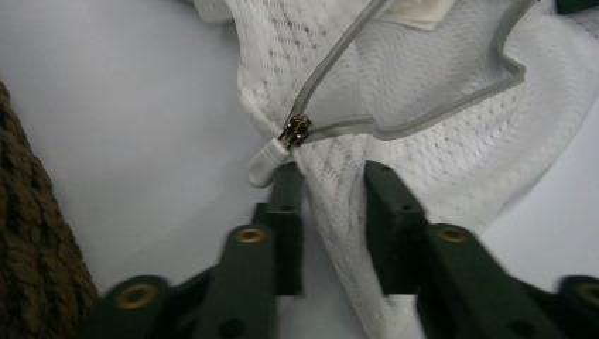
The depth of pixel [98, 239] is eleven centimetres.
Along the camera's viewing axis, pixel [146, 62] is sixteen centimetres out.
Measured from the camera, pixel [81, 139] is thirteen centimetres away.
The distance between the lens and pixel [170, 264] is eleven centimetres.
